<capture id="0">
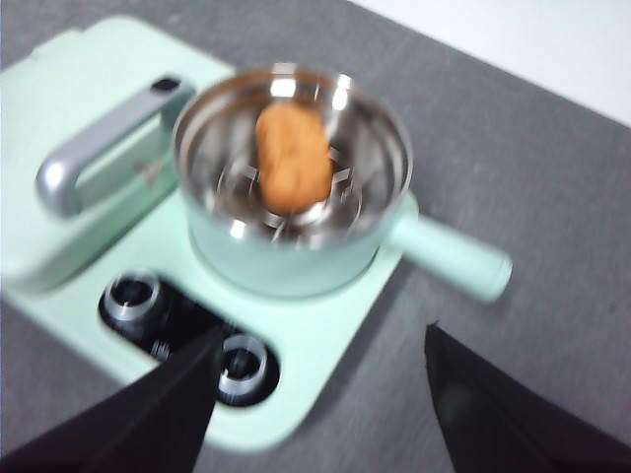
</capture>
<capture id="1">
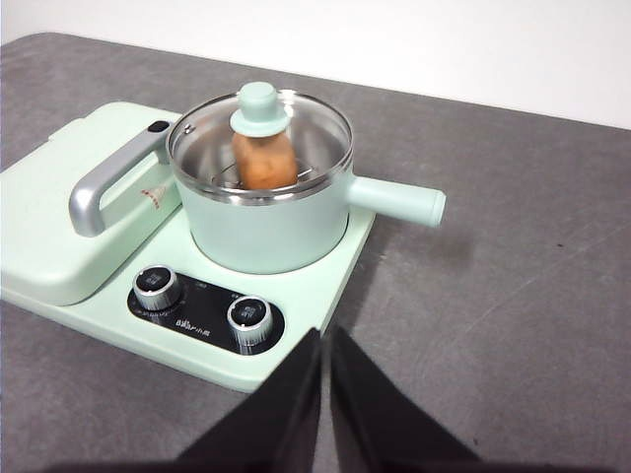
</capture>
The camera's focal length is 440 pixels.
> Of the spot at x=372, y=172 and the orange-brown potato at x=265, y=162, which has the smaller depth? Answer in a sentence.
When the spot at x=372, y=172 and the orange-brown potato at x=265, y=162 are compared by distance to the camera, the closer is the orange-brown potato at x=265, y=162.
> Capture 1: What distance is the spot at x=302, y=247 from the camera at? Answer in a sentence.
The depth of the spot at x=302, y=247 is 37.6 centimeters.
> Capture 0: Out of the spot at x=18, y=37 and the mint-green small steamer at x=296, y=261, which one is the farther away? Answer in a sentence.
For the spot at x=18, y=37 versus the mint-green small steamer at x=296, y=261, the deeper object is the spot at x=18, y=37.
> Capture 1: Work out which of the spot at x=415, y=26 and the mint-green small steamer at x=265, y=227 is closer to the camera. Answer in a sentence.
Of the spot at x=415, y=26 and the mint-green small steamer at x=265, y=227, the camera is closer to the mint-green small steamer at x=265, y=227.
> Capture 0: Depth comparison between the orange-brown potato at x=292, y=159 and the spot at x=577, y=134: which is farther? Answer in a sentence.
Of the two, the orange-brown potato at x=292, y=159 and the spot at x=577, y=134, the farther is the spot at x=577, y=134.
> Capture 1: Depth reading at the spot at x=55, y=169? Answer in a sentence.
The depth at the spot at x=55, y=169 is 43.6 centimeters.
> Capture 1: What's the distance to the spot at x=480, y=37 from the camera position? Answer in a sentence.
Along the camera's viewing axis, the spot at x=480, y=37 is 65.9 centimeters out.
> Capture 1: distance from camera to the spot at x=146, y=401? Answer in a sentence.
The camera is separated from the spot at x=146, y=401 by 36.2 centimeters.
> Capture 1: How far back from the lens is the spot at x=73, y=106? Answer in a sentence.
The distance between the lens and the spot at x=73, y=106 is 70.1 centimeters.
